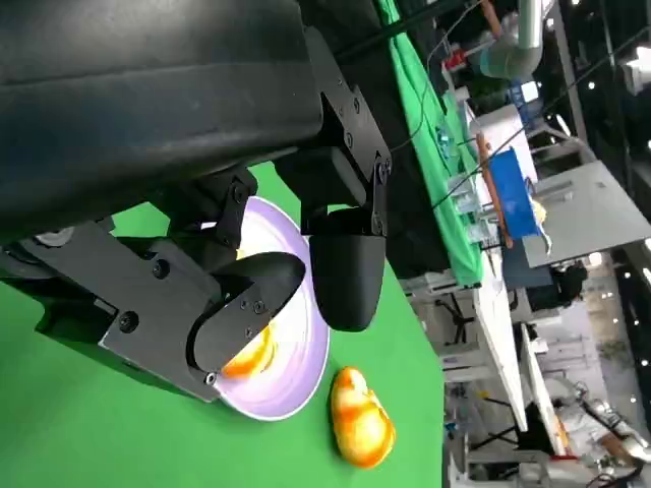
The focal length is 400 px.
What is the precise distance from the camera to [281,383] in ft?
1.210

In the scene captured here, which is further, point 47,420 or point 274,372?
point 274,372

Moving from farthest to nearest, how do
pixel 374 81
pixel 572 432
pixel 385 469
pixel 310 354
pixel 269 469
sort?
1. pixel 572 432
2. pixel 374 81
3. pixel 385 469
4. pixel 310 354
5. pixel 269 469

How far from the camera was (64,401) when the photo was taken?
215mm

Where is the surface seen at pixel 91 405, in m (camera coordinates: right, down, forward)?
(-0.136, 0.091, 0.225)

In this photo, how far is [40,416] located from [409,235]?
0.886 meters

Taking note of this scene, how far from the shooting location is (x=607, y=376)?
3.737m

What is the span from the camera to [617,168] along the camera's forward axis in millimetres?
4583

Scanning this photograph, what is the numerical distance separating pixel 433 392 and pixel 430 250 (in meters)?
0.386

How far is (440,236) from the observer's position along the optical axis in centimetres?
99.1

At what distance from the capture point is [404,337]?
686 mm

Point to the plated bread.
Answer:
[250,354]

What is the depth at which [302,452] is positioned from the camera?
1.225 ft

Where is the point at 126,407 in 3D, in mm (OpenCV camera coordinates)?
(-125, 99, 243)

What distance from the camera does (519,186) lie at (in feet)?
3.250

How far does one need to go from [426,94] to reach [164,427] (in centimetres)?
98.1

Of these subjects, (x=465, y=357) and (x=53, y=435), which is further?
(x=465, y=357)

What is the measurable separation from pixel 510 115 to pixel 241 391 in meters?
1.984
